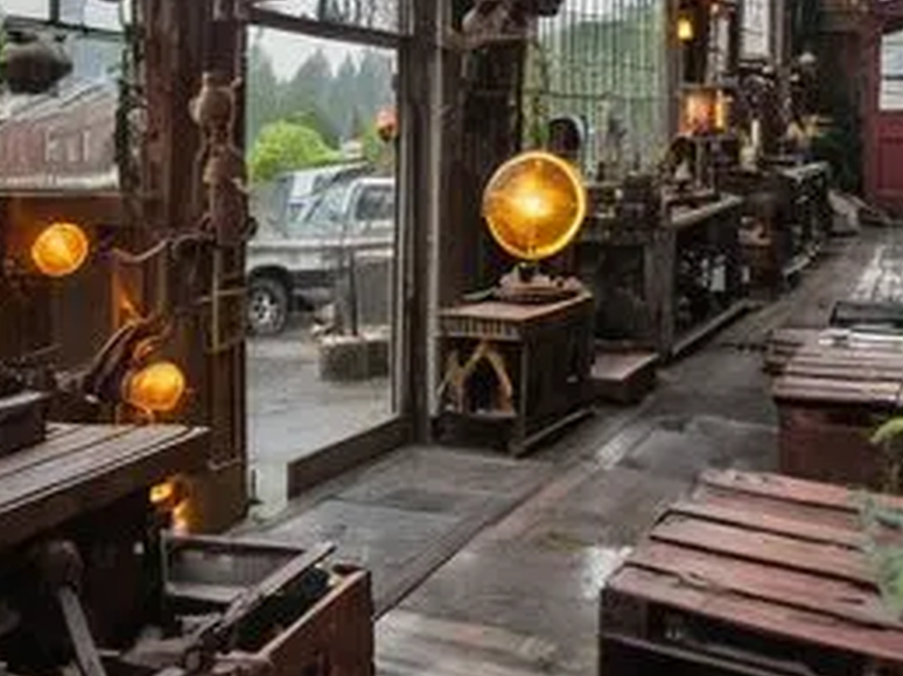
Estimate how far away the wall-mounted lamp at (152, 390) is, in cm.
471.1
